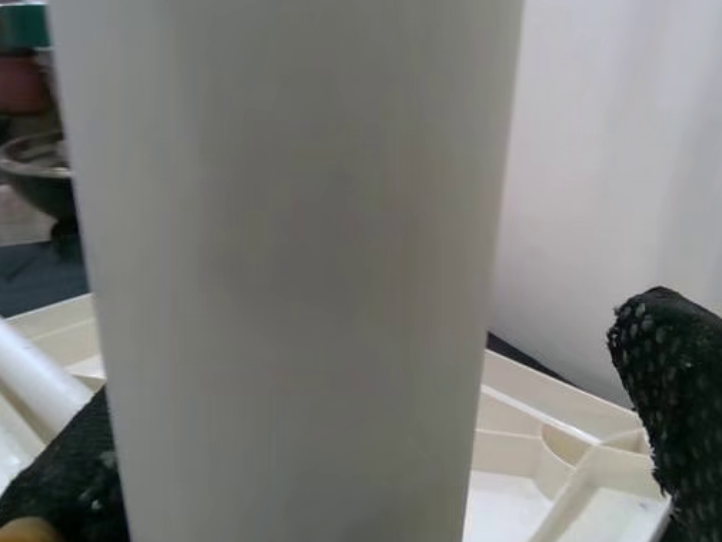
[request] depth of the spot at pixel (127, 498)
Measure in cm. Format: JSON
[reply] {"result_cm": 6.1}
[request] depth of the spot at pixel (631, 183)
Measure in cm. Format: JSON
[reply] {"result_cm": 41.5}
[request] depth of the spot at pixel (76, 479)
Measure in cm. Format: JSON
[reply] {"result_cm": 6.2}
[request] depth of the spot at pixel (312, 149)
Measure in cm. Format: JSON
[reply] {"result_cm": 4.8}
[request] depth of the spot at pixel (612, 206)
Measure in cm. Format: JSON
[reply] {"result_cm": 43.0}
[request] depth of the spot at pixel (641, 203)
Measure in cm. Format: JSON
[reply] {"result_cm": 41.1}
